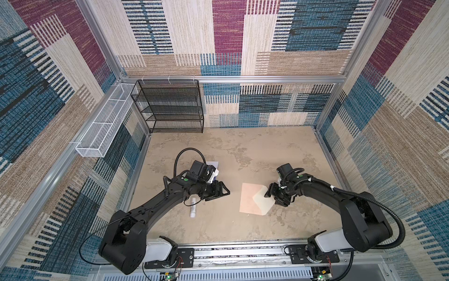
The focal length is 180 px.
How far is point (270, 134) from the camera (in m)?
1.193
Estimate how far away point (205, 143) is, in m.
1.160
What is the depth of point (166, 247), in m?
0.623
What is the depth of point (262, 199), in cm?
90.7
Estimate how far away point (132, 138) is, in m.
1.078
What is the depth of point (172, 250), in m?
0.655
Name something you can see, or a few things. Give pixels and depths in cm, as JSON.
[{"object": "white wire mesh basket", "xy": [96, 141], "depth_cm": 71.6}, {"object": "black wire shelf rack", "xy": [167, 105], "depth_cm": 111.7}, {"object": "aluminium base rail", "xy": [287, 260], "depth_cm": 74.7}]
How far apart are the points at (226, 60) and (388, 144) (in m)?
0.805
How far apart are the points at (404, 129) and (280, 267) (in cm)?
71.1
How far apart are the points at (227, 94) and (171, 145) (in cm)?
48.5
